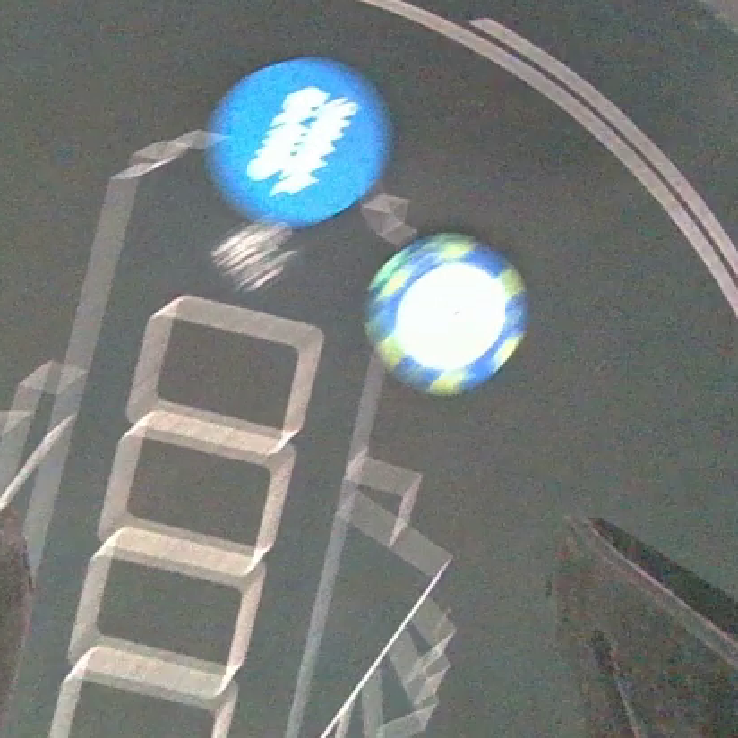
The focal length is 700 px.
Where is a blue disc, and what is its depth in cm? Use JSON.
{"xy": [298, 156], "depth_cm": 21.0}
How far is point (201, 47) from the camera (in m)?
0.215
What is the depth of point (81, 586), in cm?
20.6
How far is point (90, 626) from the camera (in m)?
0.205
